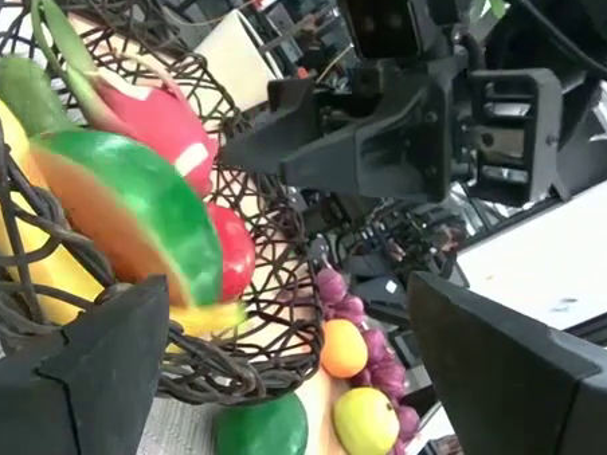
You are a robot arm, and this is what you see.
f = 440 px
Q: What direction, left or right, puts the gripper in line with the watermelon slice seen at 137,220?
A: left
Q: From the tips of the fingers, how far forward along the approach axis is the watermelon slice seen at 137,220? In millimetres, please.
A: 86
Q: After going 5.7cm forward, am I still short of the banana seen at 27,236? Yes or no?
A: No
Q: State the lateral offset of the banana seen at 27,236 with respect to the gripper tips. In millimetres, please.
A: 82 to the left
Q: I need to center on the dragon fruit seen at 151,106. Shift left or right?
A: left
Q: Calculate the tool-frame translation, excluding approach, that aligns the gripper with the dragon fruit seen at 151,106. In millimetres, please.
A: 77 to the left / 26 up
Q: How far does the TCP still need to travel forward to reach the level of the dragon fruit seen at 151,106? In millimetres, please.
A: 205
